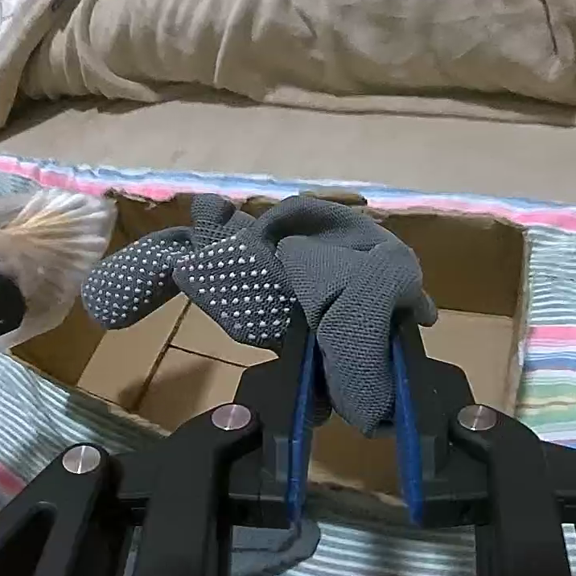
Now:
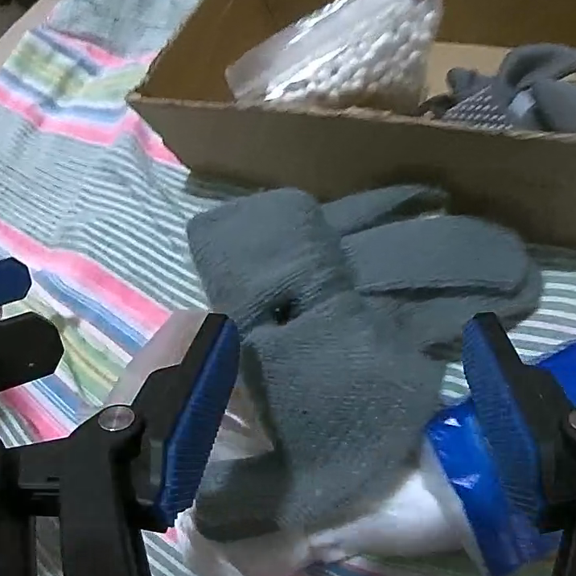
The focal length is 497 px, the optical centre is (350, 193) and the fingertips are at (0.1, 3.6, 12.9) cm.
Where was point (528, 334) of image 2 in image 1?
[303, 572]
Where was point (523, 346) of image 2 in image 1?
out of view
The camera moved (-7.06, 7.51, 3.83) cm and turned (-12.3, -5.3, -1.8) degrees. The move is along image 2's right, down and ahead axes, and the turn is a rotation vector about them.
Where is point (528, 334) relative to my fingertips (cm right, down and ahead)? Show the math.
In image 1: (303, 572)
Lens distortion: too large to triangulate
Estimated depth ~ 16.5 cm
Right of the camera ~ 6.4 cm
Down from the camera ~ 5.0 cm
From the fingertips = (right, down, depth) - fingertips = (6.4, 5.0, 16.5) - (0.1, 3.6, 12.9) = (6.3, 1.4, 3.6) cm
Would closing now pinch that exact spot? no
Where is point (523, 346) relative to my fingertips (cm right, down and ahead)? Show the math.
In image 1: out of view, so can't triangulate
Estimated depth ~ 16.3 cm
Right of the camera ~ 6.1 cm
Down from the camera ~ 5.4 cm
From the fingertips = (right, down, depth) - fingertips = (6.1, 5.4, 16.3) - (0.1, 3.6, 12.9) = (6.0, 1.8, 3.4) cm
Would closing now pinch that exact spot? no
